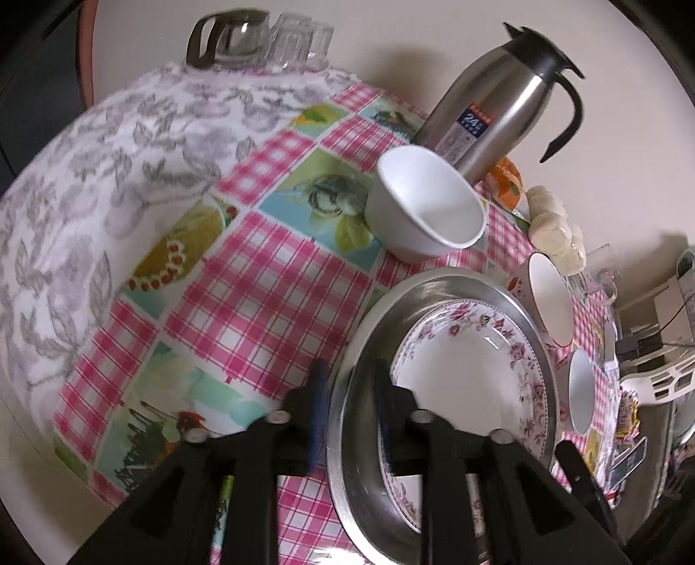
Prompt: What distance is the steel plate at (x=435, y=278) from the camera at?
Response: Approx. 17.1 centimeters

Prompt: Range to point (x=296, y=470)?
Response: Approx. 6.6 centimeters

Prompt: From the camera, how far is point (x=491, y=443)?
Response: Approx. 6.4 centimeters

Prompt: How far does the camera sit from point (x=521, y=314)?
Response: Approx. 19.9 centimeters

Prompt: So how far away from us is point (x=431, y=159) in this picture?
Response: Approx. 23.5 centimeters

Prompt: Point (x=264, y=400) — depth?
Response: Approx. 16.4 centimeters

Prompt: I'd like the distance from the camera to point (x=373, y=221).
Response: Approx. 23.1 centimeters

